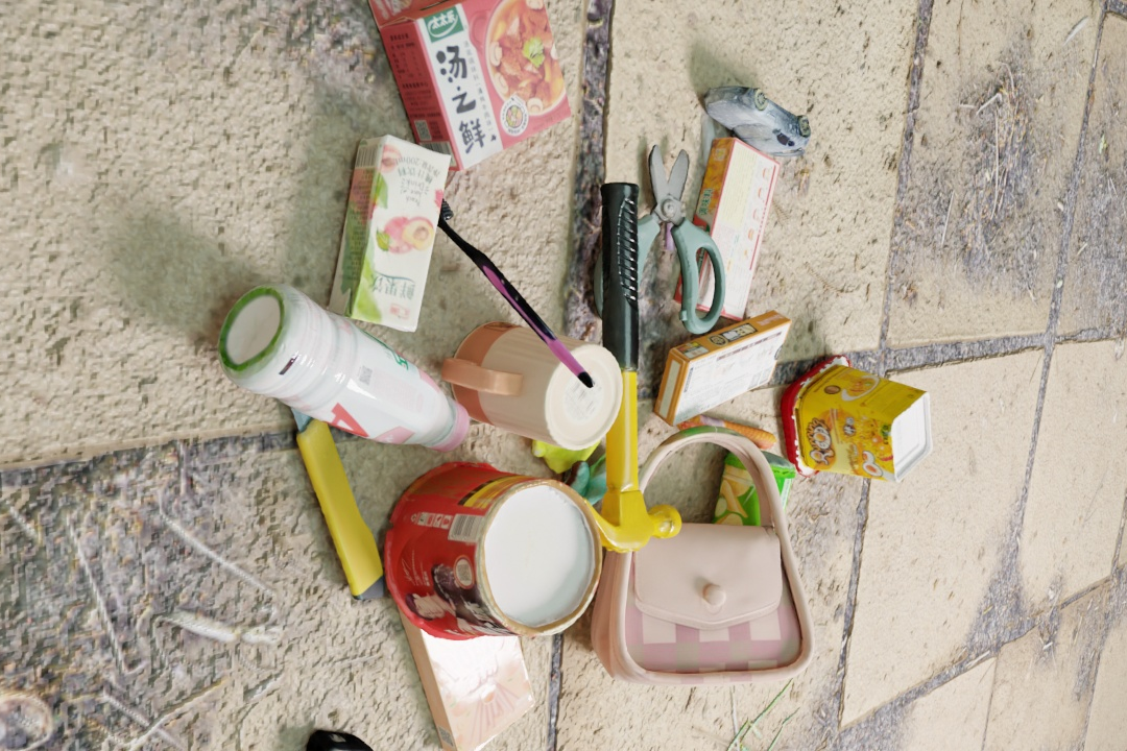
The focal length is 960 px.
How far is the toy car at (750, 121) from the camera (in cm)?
87.0
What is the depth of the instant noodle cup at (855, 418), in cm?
101.6
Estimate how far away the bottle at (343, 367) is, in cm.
63.7
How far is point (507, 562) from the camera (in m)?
0.643
